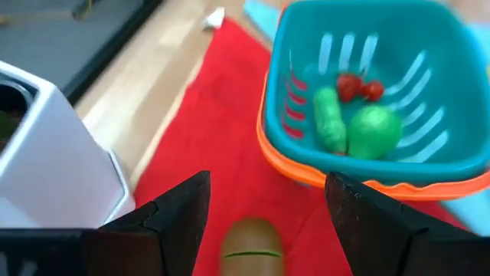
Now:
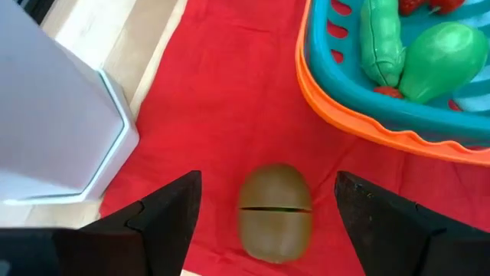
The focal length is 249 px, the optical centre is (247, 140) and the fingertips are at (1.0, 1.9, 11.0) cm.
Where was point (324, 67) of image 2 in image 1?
[276, 134]
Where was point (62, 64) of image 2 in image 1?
[84, 139]
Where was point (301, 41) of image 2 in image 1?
[259, 118]
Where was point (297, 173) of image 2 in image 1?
[271, 225]
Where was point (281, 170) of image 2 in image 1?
[257, 222]
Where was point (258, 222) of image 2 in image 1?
[239, 266]
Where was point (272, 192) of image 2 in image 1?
[250, 239]
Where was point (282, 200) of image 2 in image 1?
[259, 245]
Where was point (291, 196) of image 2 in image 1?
[264, 242]
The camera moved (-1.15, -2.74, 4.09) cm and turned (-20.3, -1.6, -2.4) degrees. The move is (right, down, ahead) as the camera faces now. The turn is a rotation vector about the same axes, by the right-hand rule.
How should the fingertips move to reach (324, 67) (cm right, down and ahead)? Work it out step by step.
Match in image 1: (276, 134)
Lens distortion: small
With the camera's turn undone = (276, 134) rotated by (20.3, 1.6, 2.4) degrees = (288, 42)
Disparity in x = 288 - 324 = -36 px
Pixels from centre = 288 - 247 = 41 px
Depth = (focal length * move right - pixels from centre * move ahead) / disparity = (249 * (-1.15) - 41 * 4.09) / (-36) = (-286.35 - 167.69) / (-36) = -454.04 / (-36) = 12.6 cm
Right of the camera = (x - centre x) * depth / focal length = (324 - 247) * 12.6 / 249 = 3.9 cm
Down from the camera = (y - centre y) * depth / focal length = (67 - 140) * 12.6 / 249 = -3.7 cm
From the fingertips = (right, down, depth) - fingertips = (3.9, -3.7, 12.6) - (1.0, 1.9, 11.0) = (2.9, -5.6, 1.6) cm
Between the fingers? no
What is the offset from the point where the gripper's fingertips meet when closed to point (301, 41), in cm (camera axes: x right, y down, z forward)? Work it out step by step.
Match in image 1: (259, 118)
Lens distortion: small
With the camera's turn undone = (259, 118) rotated by (20.3, 1.6, 2.4) degrees = (271, 23)
Disparity in x = 271 - 301 = -30 px
Pixels from centre = 271 - 247 = 24 px
Depth = (focal length * move right - pixels from centre * move ahead) / disparity = (249 * (-1.15) - 24 * 4.09) / (-30) = (-286.35 - 98.16) / (-30) = -384.51 / (-30) = 12.8 cm
Right of the camera = (x - centre x) * depth / focal length = (301 - 247) * 12.8 / 249 = 2.8 cm
Down from the camera = (y - centre y) * depth / focal length = (41 - 140) * 12.8 / 249 = -5.1 cm
From the fingertips = (right, down, depth) - fingertips = (2.8, -5.1, 12.8) - (1.0, 1.9, 11.0) = (1.8, -7.0, 1.8) cm
Between the fingers? no
